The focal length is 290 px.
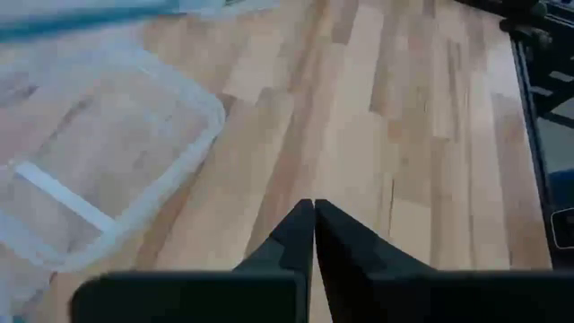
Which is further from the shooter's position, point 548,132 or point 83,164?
point 548,132

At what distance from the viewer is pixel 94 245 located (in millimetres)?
259

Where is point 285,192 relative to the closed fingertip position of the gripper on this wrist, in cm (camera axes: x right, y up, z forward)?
(-1.4, -1.2, 21.3)

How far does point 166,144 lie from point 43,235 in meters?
0.137

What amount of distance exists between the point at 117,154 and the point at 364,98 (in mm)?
327

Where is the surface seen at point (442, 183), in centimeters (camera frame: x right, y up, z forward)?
(19.4, -2.4, 36.7)

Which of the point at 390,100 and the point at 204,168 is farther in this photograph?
the point at 390,100

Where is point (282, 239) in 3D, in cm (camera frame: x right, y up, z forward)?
(-0.2, -1.9, 7.2)

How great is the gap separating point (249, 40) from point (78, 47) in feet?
0.749

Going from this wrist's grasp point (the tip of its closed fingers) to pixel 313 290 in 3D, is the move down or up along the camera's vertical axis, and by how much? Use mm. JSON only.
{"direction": "down", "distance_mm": 99}

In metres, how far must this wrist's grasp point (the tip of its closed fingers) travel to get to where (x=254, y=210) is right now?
0.202

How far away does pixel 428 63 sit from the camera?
0.493 metres

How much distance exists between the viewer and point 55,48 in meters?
0.367

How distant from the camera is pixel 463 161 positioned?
39.3 cm

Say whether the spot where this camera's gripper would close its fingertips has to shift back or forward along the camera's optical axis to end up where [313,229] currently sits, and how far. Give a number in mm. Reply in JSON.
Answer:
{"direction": "back", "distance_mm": 30}

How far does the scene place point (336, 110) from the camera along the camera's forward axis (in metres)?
0.402

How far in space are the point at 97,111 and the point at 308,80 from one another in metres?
0.273

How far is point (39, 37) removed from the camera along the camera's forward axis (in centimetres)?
37.2

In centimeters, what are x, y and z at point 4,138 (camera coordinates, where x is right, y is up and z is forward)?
(-29.1, 2.6, 29.4)

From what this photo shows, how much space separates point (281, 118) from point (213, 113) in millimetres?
85

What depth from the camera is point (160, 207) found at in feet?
0.944

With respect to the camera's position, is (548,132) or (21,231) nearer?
(21,231)

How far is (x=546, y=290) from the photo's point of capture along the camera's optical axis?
1.37 inches

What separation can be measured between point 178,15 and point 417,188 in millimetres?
427

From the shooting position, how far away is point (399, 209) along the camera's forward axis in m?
0.336
